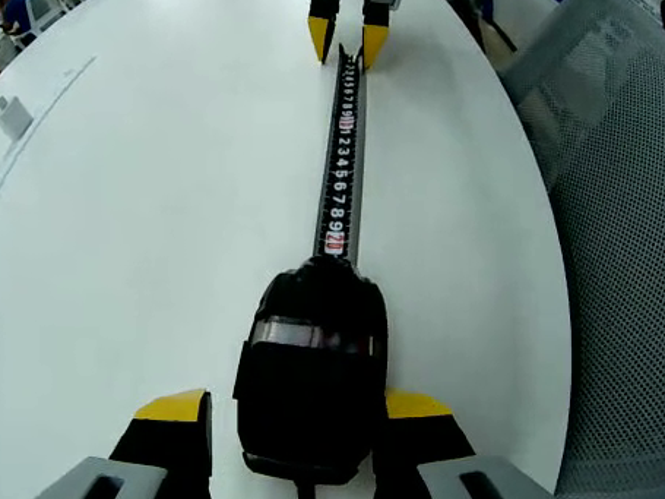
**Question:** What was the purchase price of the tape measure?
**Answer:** The photo cannot show that.

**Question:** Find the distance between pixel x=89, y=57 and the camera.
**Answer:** 31.7 cm

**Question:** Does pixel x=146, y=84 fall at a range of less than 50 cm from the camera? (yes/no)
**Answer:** yes

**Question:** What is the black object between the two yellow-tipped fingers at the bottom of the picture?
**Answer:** A tape measure.

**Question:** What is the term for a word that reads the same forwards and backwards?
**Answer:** A palindrome.

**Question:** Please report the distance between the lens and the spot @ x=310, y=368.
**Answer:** 7.6 cm

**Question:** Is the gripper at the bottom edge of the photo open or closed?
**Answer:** The gripper is open, with its two fingers spread apart.

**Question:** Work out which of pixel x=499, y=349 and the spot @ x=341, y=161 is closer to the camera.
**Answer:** pixel x=499, y=349

